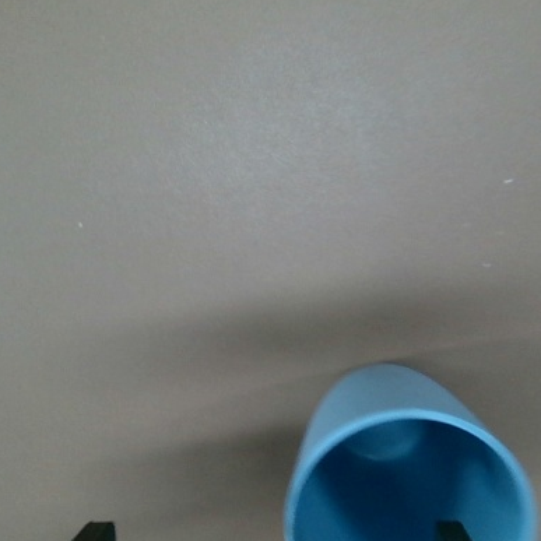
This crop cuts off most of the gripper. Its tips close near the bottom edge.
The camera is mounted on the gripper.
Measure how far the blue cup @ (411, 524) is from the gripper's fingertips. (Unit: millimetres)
98 mm from the fingertips.
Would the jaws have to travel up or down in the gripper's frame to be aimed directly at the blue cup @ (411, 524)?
It's down in the gripper's frame.
